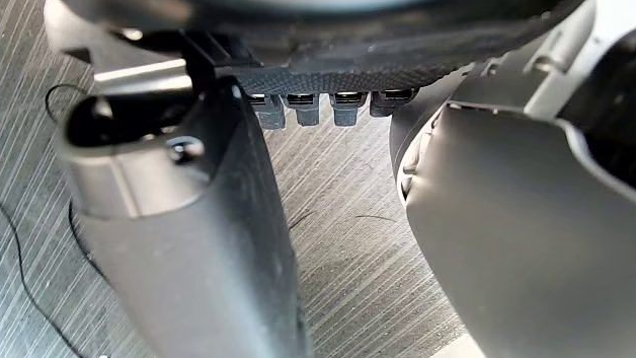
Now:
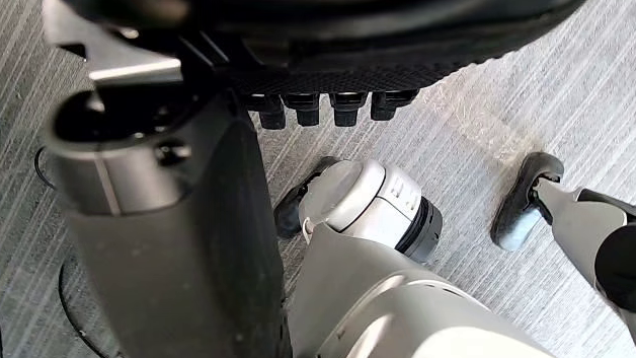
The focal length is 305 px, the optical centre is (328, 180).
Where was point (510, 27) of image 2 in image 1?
on the gripper
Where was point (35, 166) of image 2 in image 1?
[46, 106]
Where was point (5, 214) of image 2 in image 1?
[21, 145]
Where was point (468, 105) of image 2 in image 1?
hidden
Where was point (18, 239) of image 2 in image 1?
[33, 170]
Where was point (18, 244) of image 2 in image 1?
[33, 174]
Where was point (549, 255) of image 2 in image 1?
hidden
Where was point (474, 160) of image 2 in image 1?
hidden
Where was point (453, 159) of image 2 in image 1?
hidden
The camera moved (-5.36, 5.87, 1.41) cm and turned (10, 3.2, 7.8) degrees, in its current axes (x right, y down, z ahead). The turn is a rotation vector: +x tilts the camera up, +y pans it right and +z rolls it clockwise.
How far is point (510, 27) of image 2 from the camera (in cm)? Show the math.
Match in image 1: it moves with the camera, so can't triangulate
Depth: about 4.9 cm
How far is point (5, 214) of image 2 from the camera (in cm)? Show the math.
Match in image 1: (21, 145)
Lens distortion: too large to triangulate
Depth: about 57.6 cm
